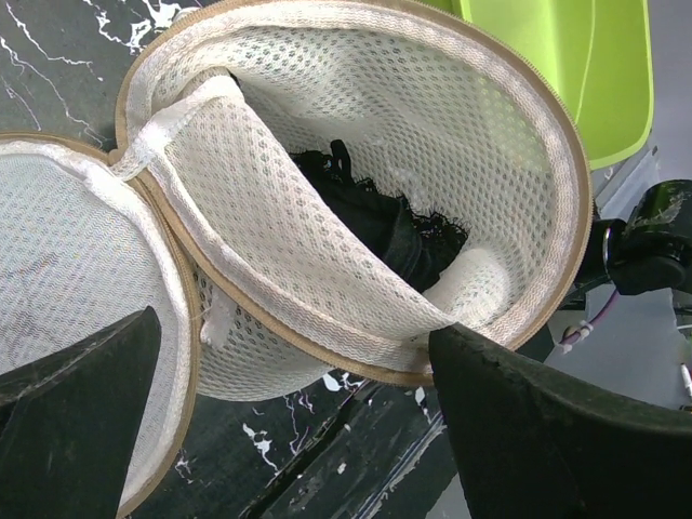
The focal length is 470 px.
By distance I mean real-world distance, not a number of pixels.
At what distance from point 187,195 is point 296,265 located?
0.042 m

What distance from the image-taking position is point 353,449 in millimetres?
342

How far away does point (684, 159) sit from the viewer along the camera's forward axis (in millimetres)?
647

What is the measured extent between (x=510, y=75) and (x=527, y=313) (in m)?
0.079

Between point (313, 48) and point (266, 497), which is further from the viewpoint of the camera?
point (266, 497)

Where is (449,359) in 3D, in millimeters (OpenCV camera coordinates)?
(27, 27, 127)

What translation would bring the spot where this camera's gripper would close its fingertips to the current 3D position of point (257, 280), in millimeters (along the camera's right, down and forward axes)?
(-8, -14, -13)

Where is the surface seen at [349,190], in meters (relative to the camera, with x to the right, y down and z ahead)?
(0.001, -0.031, 0.214)

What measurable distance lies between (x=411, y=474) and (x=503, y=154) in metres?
0.289

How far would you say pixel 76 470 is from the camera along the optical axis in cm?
9.0

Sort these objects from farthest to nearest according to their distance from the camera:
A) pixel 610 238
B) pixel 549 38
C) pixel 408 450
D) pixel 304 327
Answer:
pixel 549 38
pixel 610 238
pixel 408 450
pixel 304 327

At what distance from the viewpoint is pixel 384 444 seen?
362 mm

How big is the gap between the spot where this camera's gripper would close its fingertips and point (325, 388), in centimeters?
19.2

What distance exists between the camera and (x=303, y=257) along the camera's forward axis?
0.135m

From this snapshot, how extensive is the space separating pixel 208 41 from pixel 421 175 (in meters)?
0.099

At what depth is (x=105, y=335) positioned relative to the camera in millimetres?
111

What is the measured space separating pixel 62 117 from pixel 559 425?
25.3cm

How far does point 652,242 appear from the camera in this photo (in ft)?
1.293

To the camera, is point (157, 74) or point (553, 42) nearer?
point (157, 74)

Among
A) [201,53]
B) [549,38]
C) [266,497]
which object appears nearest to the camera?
[201,53]

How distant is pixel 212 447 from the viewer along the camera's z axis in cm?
27.3

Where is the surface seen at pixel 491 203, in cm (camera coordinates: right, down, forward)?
(5.4, -2.1, 18.3)

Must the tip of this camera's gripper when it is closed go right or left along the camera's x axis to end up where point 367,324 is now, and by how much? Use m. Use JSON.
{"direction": "right", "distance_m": 0.023}

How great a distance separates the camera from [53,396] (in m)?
0.081

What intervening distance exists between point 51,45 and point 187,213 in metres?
0.160

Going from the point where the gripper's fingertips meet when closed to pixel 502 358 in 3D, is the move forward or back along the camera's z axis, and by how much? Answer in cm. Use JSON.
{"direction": "back", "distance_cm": 4.5}

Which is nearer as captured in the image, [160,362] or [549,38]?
[160,362]
